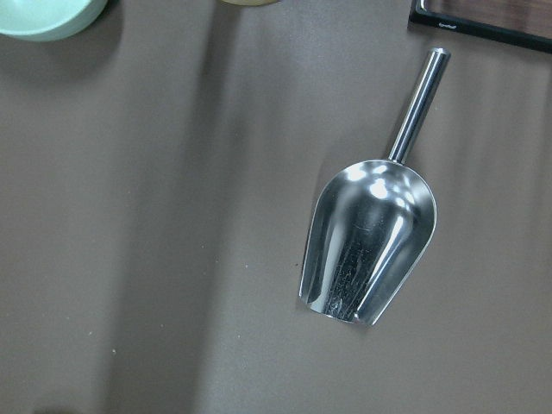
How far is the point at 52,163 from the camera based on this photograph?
0.361m

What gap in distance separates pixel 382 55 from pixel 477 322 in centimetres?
25.9

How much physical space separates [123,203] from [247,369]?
0.188 meters

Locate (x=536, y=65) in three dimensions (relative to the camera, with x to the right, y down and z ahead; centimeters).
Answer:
(24.0, -12.9, 36.7)

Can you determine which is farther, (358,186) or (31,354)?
(31,354)

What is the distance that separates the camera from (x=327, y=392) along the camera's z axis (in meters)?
0.363

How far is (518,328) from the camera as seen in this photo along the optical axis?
36.5cm

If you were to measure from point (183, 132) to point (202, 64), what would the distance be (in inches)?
2.55

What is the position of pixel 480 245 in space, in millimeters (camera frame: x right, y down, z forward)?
(186, 36, 365)

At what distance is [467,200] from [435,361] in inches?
5.92

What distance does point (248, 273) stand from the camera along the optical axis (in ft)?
1.192

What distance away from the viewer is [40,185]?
36.1 cm

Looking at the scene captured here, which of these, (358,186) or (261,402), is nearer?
(358,186)

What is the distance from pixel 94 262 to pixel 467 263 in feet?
1.115

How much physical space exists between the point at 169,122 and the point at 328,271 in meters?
0.195

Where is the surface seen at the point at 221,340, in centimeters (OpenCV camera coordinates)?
(-5.1, 12.2, 36.2)

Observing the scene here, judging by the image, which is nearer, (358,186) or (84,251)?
(358,186)

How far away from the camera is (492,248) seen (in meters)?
0.365

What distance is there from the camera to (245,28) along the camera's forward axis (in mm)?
365

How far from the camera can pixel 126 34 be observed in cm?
36.3

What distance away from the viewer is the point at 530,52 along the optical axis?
36.7cm
